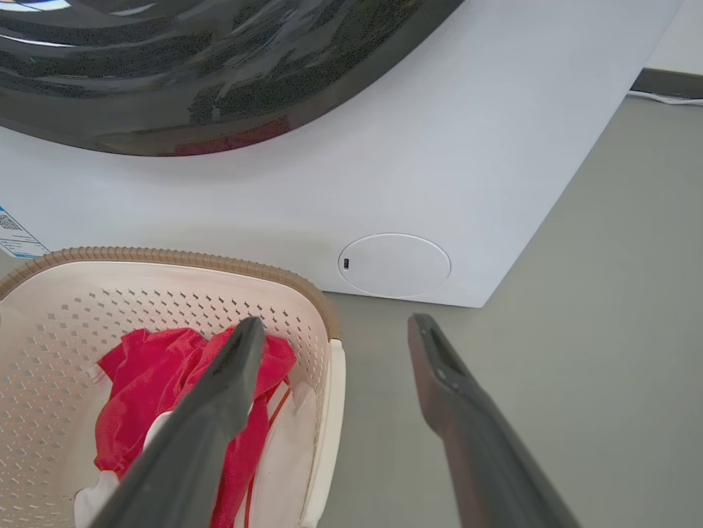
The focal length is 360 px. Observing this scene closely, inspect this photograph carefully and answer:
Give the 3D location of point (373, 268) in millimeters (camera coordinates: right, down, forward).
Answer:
(24, 5, 409)

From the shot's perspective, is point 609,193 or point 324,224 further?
point 609,193

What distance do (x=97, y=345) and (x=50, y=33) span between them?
264mm

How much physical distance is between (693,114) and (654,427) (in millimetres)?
674

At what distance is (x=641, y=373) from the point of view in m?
0.40

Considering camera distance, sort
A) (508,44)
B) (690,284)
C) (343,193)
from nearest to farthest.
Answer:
(508,44) → (343,193) → (690,284)

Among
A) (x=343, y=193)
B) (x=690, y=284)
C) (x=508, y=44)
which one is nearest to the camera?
(x=508, y=44)

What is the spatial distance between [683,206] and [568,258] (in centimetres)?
23.6

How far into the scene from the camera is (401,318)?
44.7 centimetres

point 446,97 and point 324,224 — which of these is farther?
point 324,224

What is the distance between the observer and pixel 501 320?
44.7 centimetres

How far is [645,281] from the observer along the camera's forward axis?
483 mm

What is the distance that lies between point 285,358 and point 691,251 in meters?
0.57

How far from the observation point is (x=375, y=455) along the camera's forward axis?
1.134 ft

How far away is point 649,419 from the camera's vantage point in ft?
1.22

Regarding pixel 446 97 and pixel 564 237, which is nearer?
pixel 446 97

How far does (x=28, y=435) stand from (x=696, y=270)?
0.77 meters

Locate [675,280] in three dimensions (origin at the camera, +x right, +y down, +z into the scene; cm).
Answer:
(42.3, 2.2, 48.3)

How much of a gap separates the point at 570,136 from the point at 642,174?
473 mm

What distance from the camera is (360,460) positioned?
13.42 inches

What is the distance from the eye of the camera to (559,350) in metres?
0.42

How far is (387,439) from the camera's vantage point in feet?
1.17

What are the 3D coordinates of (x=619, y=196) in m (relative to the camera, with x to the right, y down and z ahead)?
(0.412, -0.103, 0.581)
